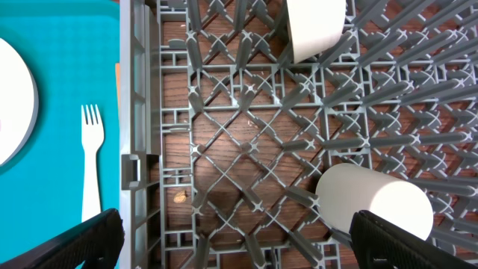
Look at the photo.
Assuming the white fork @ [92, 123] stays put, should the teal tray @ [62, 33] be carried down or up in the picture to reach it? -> down
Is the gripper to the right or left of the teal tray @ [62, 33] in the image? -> right
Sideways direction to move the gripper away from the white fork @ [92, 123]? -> right
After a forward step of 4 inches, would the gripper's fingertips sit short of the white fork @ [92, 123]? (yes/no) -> yes
